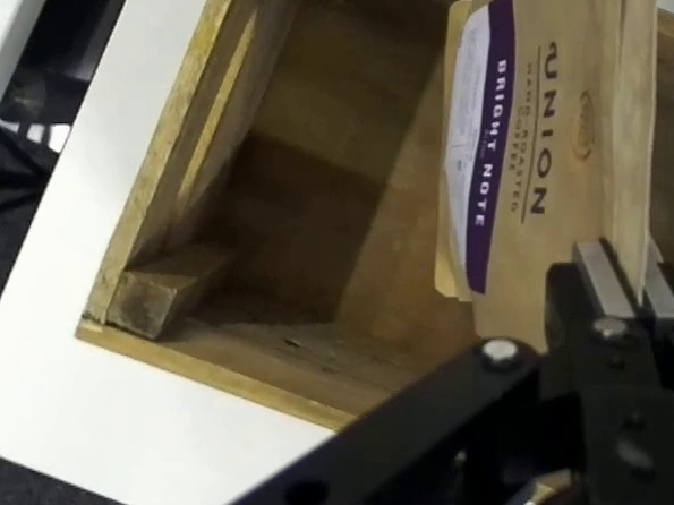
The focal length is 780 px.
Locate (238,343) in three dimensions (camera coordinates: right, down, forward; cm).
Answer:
(-4.4, 4.2, 38.0)

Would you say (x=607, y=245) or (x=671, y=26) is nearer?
(x=607, y=245)

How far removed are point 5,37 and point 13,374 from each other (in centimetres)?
19.4

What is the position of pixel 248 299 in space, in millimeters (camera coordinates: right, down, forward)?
(-49, 26, 462)

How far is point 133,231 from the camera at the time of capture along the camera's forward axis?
338 mm

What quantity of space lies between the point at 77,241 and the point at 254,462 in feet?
0.549

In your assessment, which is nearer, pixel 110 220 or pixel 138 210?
pixel 138 210

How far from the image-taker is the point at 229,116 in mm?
396

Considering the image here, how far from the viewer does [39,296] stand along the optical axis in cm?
49.0

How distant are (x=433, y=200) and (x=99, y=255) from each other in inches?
7.80

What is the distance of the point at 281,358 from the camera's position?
37.9cm

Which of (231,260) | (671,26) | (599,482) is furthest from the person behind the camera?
(231,260)

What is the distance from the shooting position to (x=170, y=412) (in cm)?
49.1

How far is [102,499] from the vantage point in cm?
131.7

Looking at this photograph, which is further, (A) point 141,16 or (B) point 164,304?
(A) point 141,16

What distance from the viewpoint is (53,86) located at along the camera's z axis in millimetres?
550

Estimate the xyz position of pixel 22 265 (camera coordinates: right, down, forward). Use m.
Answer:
(-0.180, 0.006, 0.489)

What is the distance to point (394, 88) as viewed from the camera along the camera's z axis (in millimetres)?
453

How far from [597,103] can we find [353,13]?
0.308 meters

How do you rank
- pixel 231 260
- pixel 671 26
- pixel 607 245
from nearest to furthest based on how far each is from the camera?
pixel 607 245
pixel 671 26
pixel 231 260

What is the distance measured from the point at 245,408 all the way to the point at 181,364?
5.95 inches

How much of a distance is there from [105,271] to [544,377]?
0.838 feet

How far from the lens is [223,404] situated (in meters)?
0.487
